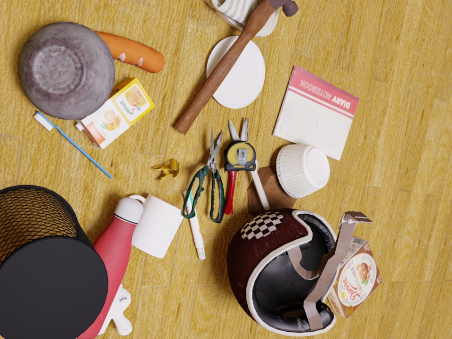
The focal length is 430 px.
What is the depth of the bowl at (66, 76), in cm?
62.4
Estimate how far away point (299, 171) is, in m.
0.857
